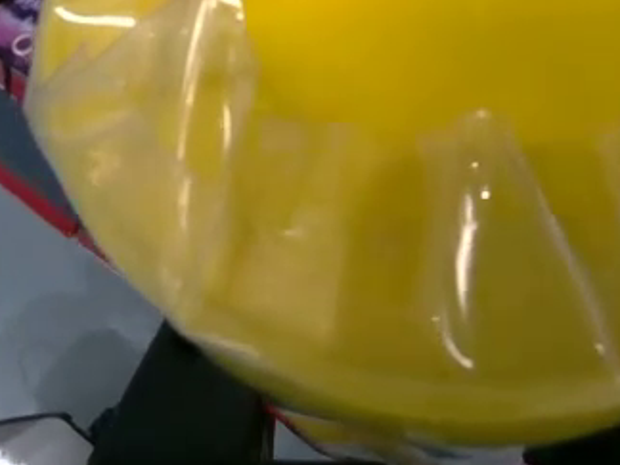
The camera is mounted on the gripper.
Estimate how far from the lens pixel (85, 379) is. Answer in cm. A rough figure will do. Roughly 115 cm.
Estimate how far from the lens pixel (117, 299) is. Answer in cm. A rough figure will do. Roughly 120 cm.
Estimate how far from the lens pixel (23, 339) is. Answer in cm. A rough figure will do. Roughly 119 cm.
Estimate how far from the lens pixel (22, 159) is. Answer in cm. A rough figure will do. Roughly 123 cm.
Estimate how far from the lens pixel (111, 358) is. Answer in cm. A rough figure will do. Roughly 116 cm.
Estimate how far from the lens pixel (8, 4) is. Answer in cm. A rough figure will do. Roughly 87 cm.
